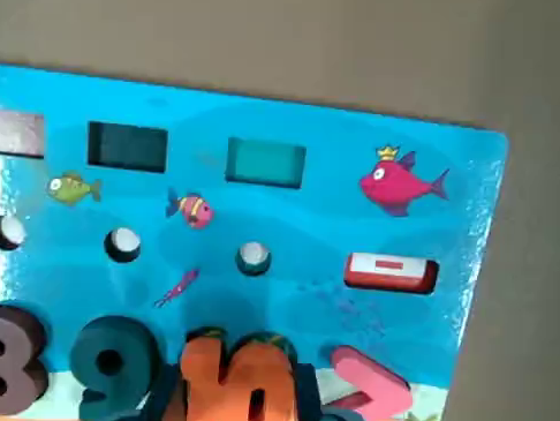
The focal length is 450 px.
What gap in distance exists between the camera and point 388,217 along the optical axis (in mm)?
158

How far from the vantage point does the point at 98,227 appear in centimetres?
15.1

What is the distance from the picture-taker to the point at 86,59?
0.141 meters

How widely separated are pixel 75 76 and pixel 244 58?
0.054m

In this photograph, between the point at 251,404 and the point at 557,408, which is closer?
the point at 251,404

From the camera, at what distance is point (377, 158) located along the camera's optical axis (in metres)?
0.153

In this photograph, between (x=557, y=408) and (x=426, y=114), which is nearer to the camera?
(x=426, y=114)

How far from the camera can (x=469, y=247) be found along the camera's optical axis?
16.3 centimetres

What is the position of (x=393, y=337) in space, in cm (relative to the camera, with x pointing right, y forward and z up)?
(4.3, 16.8, -4.8)

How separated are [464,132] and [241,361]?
4.26 inches

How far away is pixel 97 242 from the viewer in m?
0.152

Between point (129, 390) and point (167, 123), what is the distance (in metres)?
0.095

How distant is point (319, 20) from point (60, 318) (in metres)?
0.136

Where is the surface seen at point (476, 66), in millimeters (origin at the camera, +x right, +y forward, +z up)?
(66, 153, 48)

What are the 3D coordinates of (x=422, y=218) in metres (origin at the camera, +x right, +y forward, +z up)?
(0.050, 0.159, -0.003)

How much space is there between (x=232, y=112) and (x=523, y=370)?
0.502ft

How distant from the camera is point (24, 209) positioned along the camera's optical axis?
14.7cm

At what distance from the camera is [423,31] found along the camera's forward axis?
0.488ft

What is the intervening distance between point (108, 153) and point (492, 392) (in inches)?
6.85

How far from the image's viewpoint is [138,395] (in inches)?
6.19

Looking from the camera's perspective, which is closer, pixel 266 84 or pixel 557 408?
pixel 266 84
